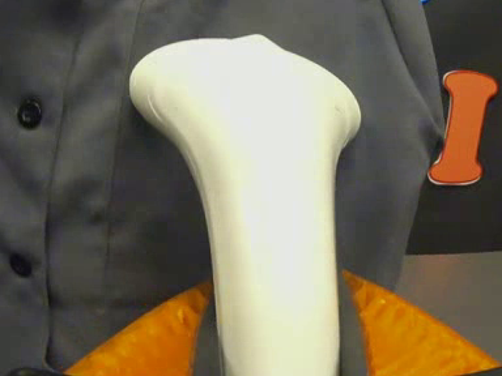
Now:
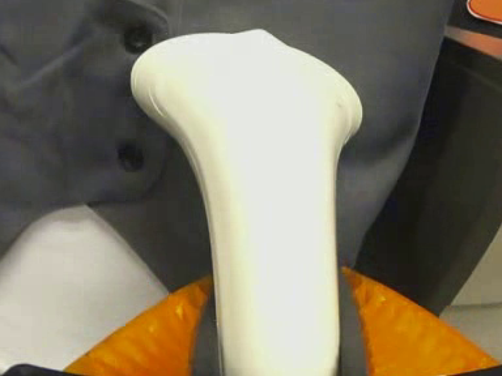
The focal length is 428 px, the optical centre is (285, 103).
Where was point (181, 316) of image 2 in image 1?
on the gripper
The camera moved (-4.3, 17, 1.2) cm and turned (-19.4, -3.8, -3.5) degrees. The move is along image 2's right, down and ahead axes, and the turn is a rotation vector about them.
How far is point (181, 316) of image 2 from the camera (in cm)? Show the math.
Same point in image 1: it moves with the camera, so can't triangulate
Depth ~ 10.5 cm
